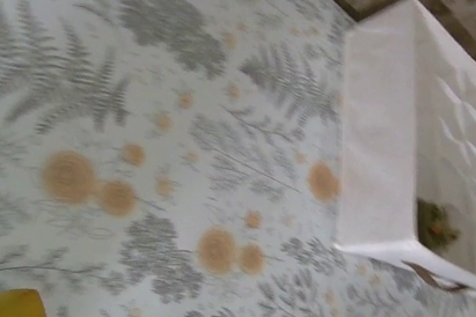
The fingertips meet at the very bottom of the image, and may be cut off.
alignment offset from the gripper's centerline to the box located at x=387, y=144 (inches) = right: 5.4, down: 6.0
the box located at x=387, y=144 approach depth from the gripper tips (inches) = 15.4
